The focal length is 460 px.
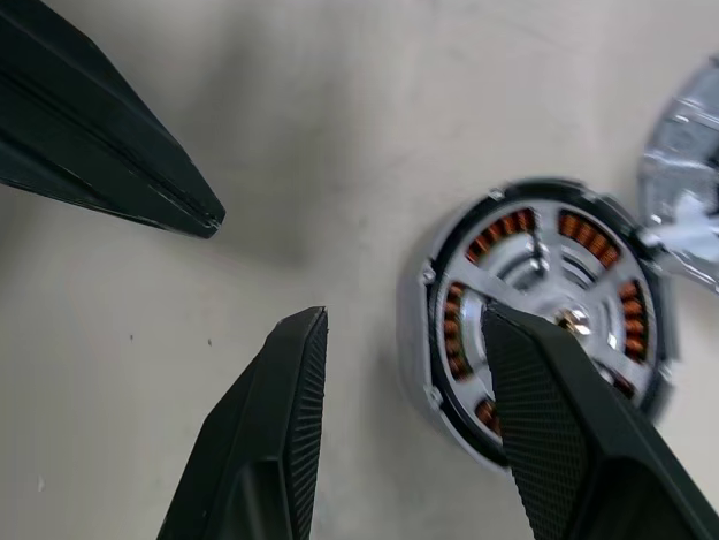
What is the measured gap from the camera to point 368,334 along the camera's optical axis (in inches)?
5.70

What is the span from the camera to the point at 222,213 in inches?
4.05

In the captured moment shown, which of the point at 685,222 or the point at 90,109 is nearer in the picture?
the point at 90,109

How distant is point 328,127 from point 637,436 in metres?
0.119

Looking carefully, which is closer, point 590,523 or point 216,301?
point 590,523

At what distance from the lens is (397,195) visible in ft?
0.498

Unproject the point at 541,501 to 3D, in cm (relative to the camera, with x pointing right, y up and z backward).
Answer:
(2.9, -3.7, -7.3)

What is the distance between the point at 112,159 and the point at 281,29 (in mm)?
84

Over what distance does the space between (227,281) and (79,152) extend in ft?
0.183

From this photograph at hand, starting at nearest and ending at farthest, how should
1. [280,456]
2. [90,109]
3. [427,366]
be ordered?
[280,456], [90,109], [427,366]

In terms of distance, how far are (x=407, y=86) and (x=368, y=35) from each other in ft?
0.071

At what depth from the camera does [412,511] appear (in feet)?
0.458

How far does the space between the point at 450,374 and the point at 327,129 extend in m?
0.085

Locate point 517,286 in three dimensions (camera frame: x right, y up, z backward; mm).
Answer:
(47, -5, -136)

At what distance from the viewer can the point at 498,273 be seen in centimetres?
13.5

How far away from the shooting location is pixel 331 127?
14.7 cm

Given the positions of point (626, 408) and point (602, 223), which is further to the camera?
point (602, 223)

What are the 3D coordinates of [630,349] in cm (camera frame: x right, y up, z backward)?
(8.7, -2.5, -14.6)

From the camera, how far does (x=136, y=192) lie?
0.090 meters

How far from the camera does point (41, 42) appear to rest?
3.14 inches

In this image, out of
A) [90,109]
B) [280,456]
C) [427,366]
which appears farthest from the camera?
[427,366]

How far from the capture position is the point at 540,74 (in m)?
0.171

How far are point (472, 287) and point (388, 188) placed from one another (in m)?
0.044
